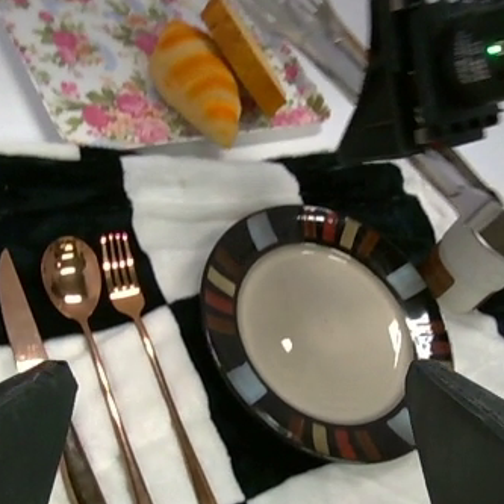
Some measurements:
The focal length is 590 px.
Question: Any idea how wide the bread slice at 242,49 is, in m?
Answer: 0.034 meters.

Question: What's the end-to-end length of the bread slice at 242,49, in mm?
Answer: 111 millimeters.

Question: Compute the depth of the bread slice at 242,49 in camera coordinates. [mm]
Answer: 523 millimeters.

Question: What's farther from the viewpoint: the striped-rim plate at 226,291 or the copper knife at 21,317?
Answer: The striped-rim plate.

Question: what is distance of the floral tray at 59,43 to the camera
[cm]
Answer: 52.9 centimeters.

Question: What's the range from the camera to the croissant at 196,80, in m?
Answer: 0.515 meters.

